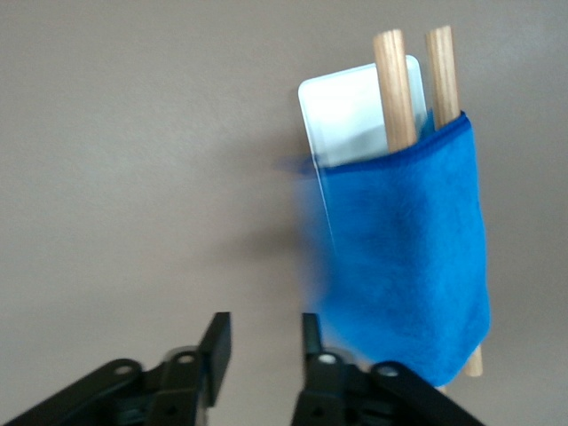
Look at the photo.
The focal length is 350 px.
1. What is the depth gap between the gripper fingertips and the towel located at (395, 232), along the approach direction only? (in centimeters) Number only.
4.4
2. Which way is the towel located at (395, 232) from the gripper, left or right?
right
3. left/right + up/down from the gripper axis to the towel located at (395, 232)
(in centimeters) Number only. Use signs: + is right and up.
7.4, 4.9
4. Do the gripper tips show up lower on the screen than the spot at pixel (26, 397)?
no
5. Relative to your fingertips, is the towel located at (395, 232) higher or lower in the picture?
higher
